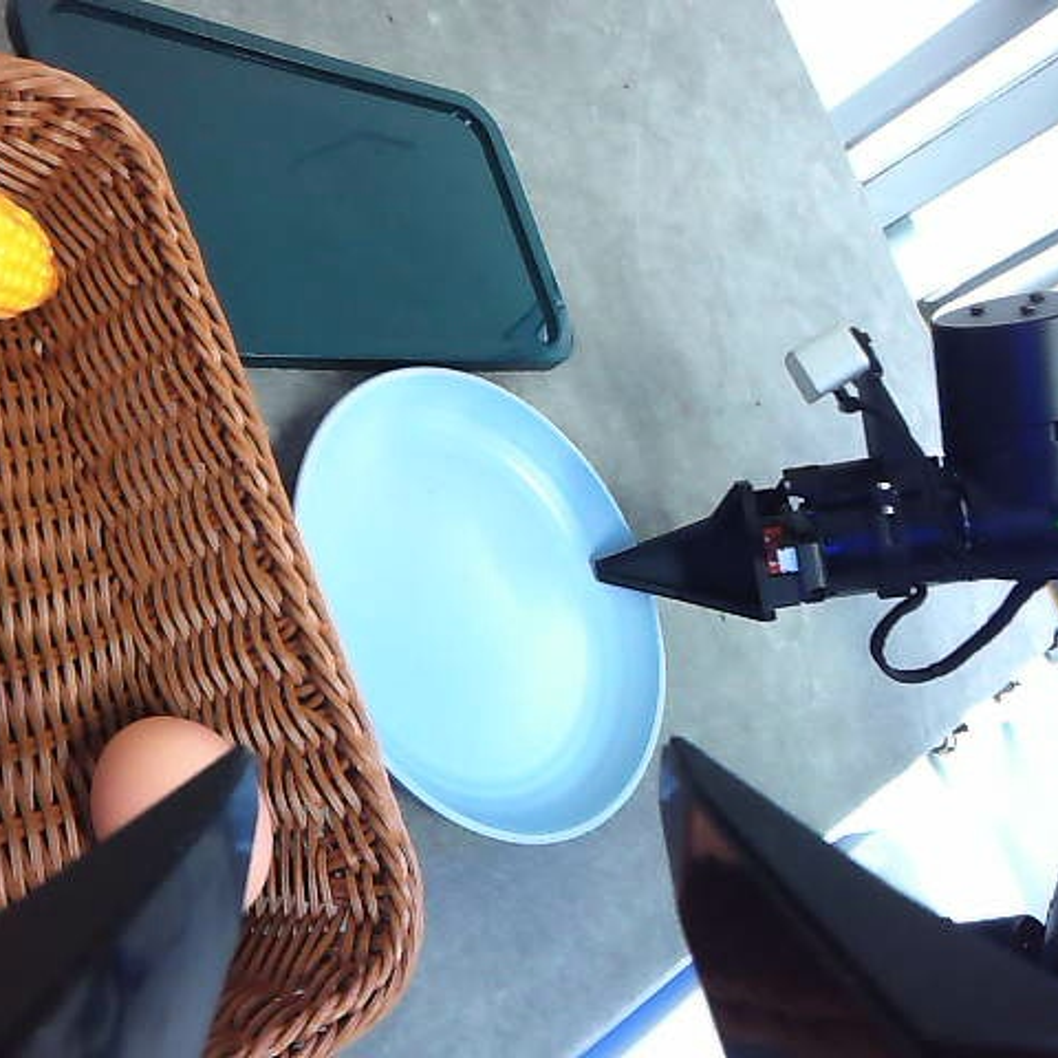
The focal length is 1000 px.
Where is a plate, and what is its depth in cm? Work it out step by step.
Location: (457, 519)
Edge pixels: (407, 370), (576, 834)
Apparent span = √((576 − 407)² + (834 − 370)²) = 494 px
Actual span ≈ 20.4 cm
Depth = focal length × actual span / apparent span = 1000 × 20.4 / 494 = 41.3 cm
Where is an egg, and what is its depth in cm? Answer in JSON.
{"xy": [153, 754], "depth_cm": 27.5}
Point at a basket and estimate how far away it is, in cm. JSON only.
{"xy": [80, 439], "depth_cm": 32.5}
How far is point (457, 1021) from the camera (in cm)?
35.7
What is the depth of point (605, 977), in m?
0.411
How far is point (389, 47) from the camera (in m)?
0.546
